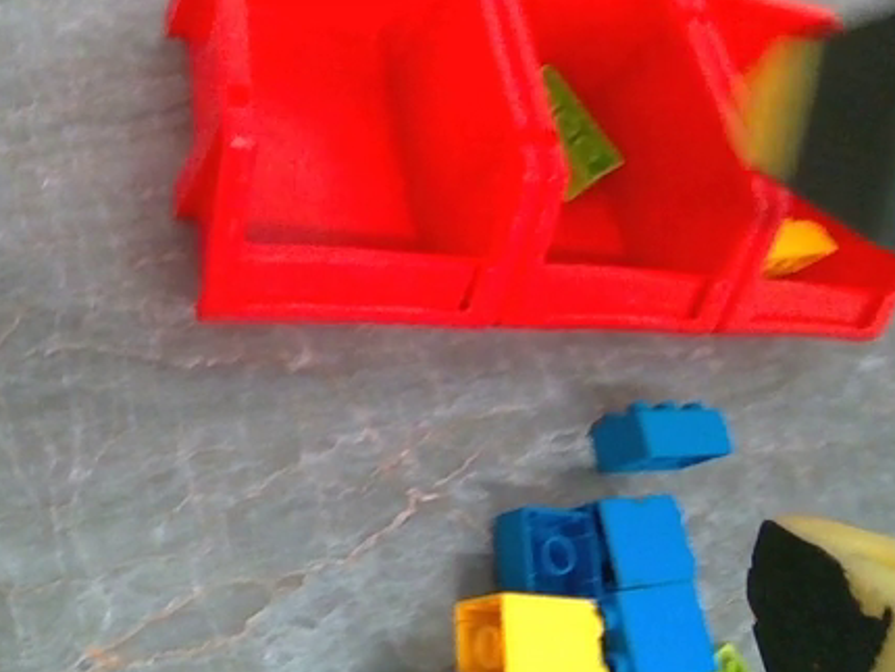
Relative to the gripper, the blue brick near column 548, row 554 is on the right.
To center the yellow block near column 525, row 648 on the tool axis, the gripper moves 6.0 centimeters right and 16.0 centimeters down.
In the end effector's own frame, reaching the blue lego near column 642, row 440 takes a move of 12.1 centimeters right, 13.8 centimeters down and 19.9 centimeters forward.
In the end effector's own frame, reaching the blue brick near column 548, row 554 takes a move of 7.7 centimeters right, 16.0 centimeters down and 15.9 centimeters forward.
